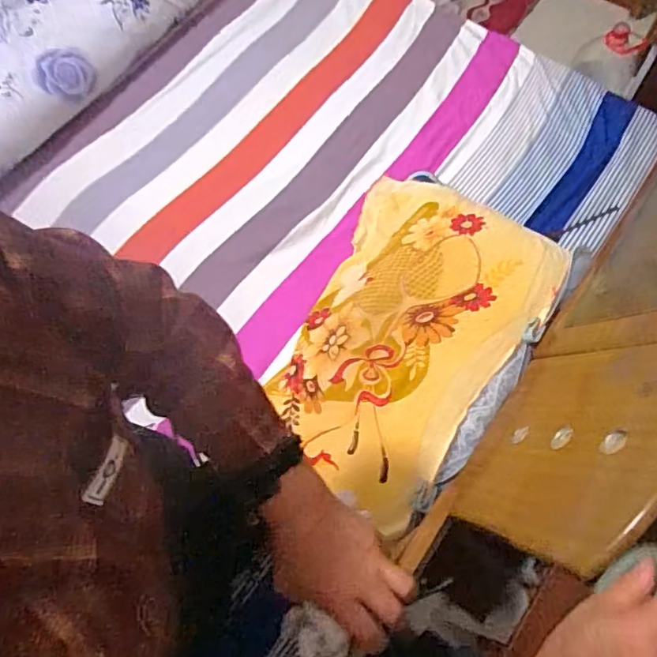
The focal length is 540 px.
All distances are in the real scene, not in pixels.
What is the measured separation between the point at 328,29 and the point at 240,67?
0.806 ft

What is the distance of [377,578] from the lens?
0.44 m

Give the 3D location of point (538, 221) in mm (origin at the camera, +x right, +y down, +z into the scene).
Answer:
(449, -229, 1158)

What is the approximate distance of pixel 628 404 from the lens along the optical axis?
628 mm

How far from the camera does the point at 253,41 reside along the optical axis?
4.579 ft

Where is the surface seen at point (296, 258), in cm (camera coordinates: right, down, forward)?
(-6.7, -14.6, 113.3)

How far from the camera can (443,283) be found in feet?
3.11

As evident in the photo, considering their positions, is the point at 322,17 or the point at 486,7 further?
the point at 486,7

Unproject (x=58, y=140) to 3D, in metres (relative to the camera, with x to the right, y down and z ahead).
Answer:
(-0.617, -0.431, 1.239)

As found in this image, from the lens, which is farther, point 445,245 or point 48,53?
point 48,53

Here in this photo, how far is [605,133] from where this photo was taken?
4.132ft

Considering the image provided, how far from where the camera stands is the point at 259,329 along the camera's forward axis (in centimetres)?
105.2

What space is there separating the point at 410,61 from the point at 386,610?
50.10 inches

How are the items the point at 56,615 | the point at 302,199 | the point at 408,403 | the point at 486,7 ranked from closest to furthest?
the point at 56,615 → the point at 408,403 → the point at 302,199 → the point at 486,7

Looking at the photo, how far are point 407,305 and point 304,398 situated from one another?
9.50 inches

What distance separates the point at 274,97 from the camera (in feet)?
4.48

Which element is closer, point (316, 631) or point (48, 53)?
point (316, 631)

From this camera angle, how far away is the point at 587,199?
3.840ft

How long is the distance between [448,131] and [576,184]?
0.30 metres

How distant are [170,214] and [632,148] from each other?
1.05 m

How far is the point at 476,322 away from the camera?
36.48 inches

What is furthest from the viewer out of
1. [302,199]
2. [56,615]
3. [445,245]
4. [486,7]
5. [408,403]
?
[486,7]

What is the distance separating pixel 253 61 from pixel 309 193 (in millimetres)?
460
